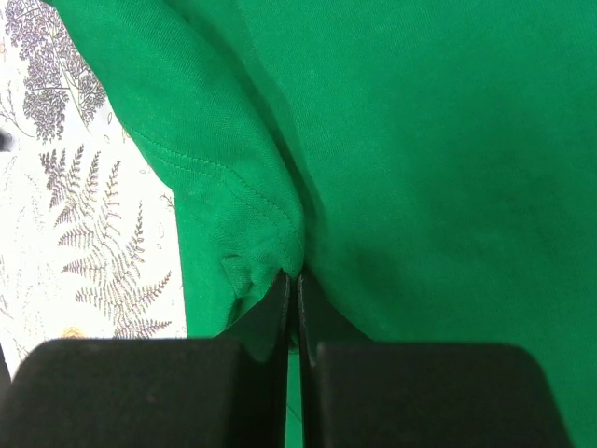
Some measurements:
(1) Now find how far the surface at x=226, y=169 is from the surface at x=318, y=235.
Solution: 46 mm.
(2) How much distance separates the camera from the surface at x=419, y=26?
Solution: 119 mm.
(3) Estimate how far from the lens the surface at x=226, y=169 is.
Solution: 148 mm.
